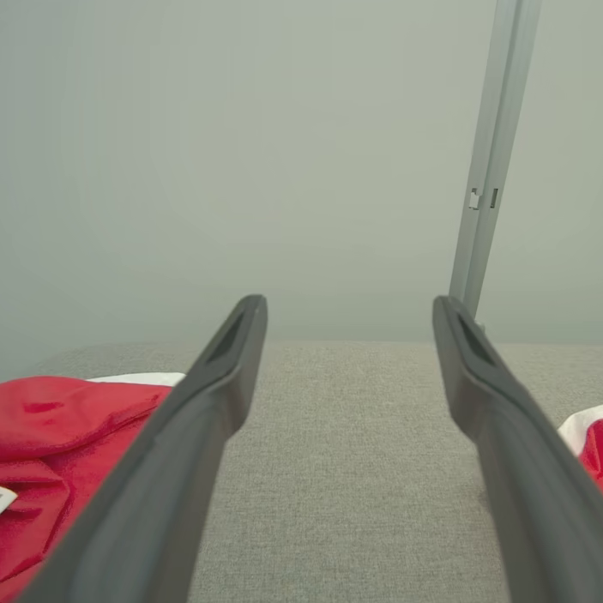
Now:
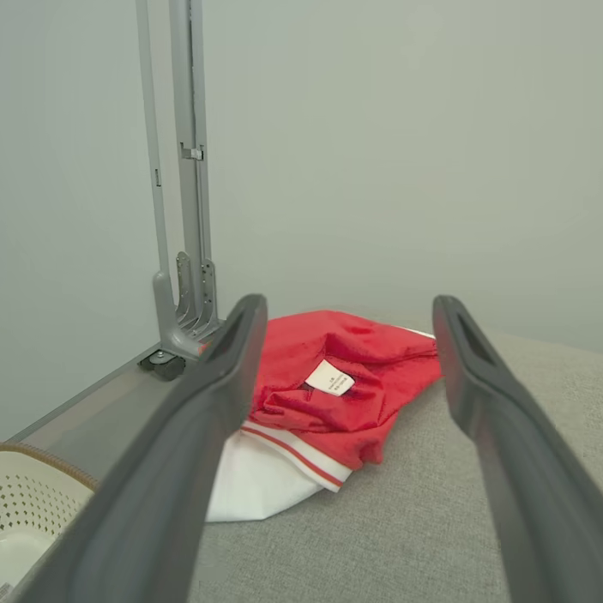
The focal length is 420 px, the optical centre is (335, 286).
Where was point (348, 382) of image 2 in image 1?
[5, 499]
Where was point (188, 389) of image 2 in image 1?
on the gripper
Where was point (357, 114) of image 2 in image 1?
[82, 106]
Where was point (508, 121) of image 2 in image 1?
[258, 106]
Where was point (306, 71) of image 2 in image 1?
[2, 54]
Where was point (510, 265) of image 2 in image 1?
[293, 259]
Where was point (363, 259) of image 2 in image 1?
[132, 278]
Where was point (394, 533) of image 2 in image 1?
out of view
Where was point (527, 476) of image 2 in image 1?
on the gripper
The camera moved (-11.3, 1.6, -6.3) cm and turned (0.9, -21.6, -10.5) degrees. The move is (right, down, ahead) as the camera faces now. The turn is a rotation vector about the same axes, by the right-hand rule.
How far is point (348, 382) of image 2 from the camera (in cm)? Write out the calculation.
Match in image 1: (5, 499)
Lens distortion: too large to triangulate
Depth by eye ≈ 33.2 cm
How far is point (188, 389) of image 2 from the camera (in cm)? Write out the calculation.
Match in image 1: it moves with the camera, so can't triangulate
Depth by eye ≈ 7.7 cm
